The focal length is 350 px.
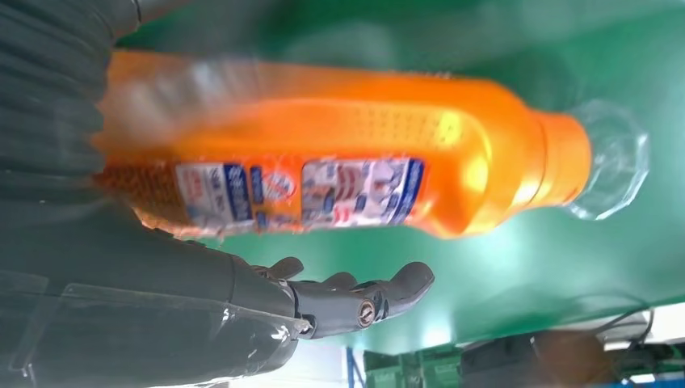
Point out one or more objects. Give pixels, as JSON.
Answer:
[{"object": "bottle", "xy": [364, 170]}]

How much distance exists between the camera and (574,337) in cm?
74.2
